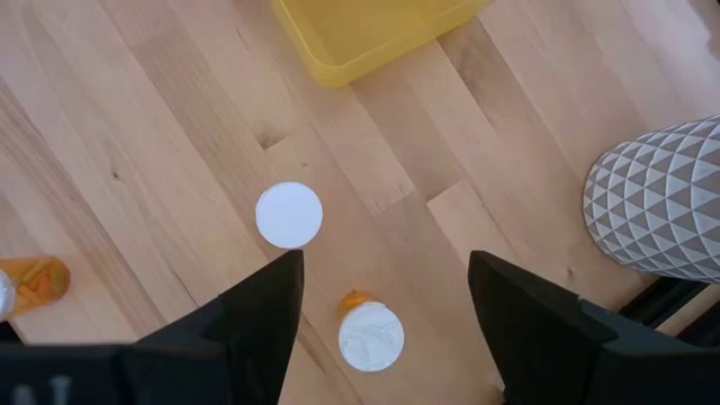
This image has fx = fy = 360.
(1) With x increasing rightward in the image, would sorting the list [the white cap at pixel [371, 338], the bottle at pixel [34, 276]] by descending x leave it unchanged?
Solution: yes
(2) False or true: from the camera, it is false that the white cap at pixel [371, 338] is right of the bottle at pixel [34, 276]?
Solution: false
